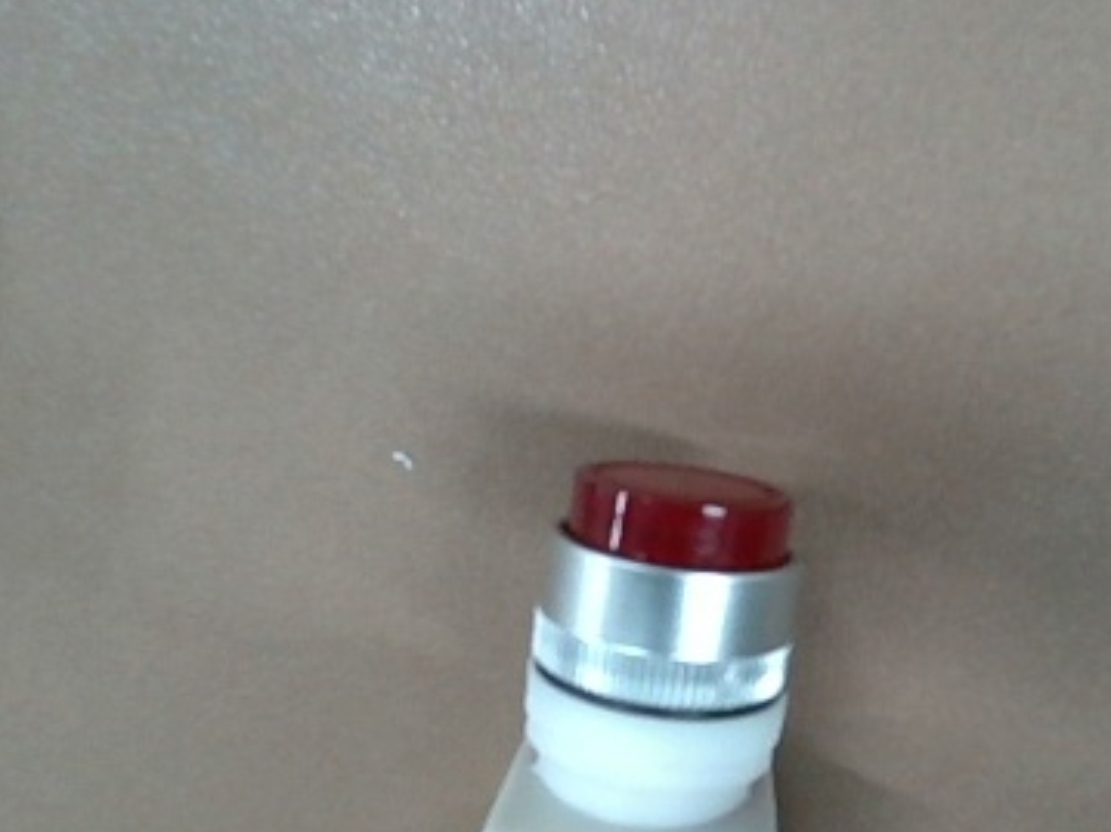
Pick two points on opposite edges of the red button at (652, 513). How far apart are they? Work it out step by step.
Actual size: about 2.2 cm
Edge pixels: (572, 505), (790, 527)
Apparent size = sqrt((790 - 572)^2 + (527 - 505)^2) = 219 px
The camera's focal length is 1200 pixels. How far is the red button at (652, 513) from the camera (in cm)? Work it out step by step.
Distance from the camera = focal length * actual size / apparent size = 1200 * 2.2 / 219 = 12.1 cm
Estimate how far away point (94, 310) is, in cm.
14.9
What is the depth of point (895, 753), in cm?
15.5
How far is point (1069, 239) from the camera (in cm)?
13.6
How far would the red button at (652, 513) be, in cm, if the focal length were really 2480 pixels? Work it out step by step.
Distance from the camera = focal length * actual size / apparent size = 2480 * 2.2 / 219 = 24.9 cm
